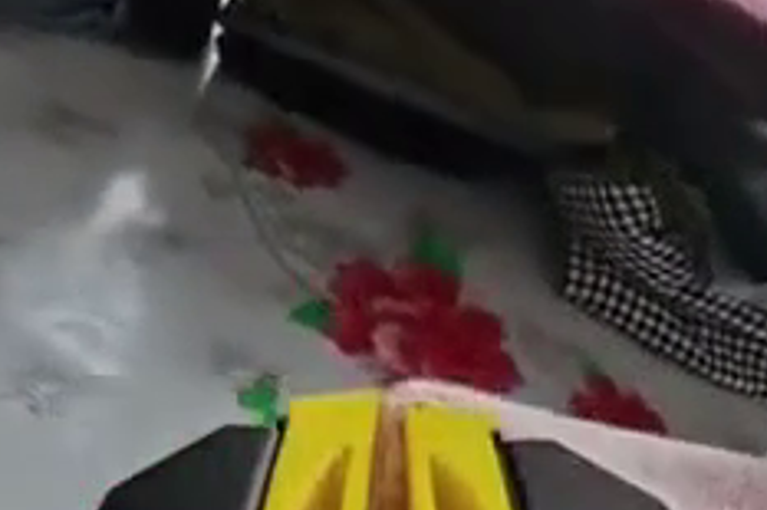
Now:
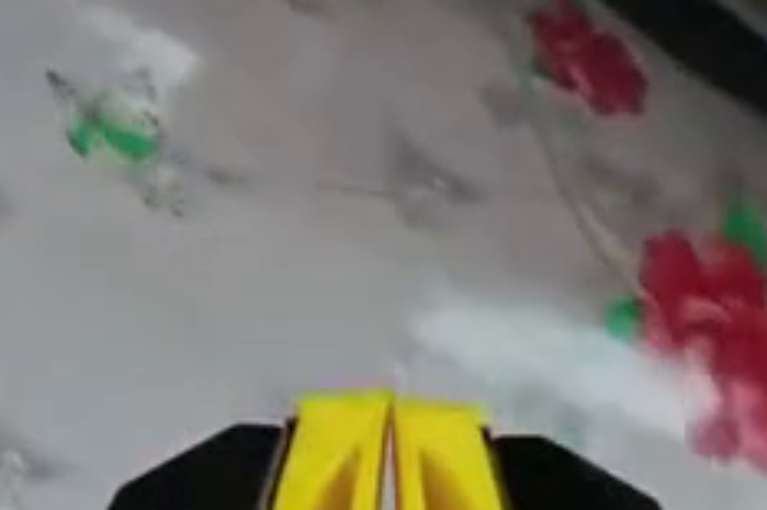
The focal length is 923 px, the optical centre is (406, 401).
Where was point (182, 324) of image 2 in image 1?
out of view
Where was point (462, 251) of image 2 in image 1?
[177, 276]
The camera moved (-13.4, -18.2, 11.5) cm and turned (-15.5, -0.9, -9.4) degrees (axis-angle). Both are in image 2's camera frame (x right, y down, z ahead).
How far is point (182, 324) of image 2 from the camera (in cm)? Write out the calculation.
Same point in image 1: out of view, so can't triangulate
Estimated depth ≈ 33.7 cm
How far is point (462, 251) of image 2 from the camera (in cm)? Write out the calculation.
Same point in image 1: (177, 276)
Lens distortion: small
Without the rotation = (177, 276) rotated by (15.5, 0.9, 9.4) degrees = (221, -32)
Parallax in y = -32 - 251 = -283 px
Pixels from centre = -32 - 401 = -433 px
Depth = (focal length * move down - pixels from centre * move ahead) / parallax = (923 * (-18.2) - (-433) * 11.5) / (-283) = (-16798.6 - (-4979.5)) / (-283) = -11819.1 / (-283) = 41.8 cm
